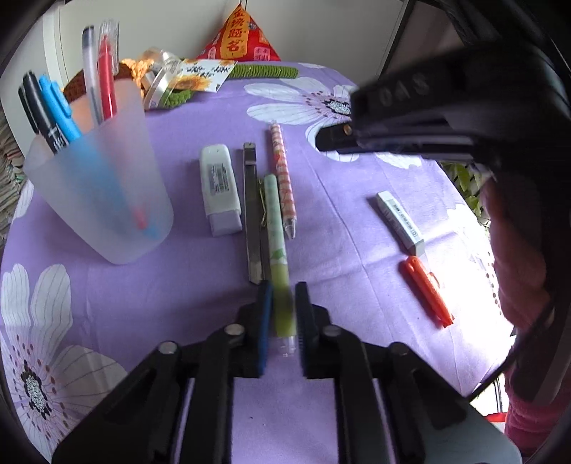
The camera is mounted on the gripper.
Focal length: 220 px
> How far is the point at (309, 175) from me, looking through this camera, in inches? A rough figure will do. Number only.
7
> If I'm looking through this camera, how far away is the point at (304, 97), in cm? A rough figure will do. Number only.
27
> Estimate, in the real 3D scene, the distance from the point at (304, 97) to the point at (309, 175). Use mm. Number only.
165
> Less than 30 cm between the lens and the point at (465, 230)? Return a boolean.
True
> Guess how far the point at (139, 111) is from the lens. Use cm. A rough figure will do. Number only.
7
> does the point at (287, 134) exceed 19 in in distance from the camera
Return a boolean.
False
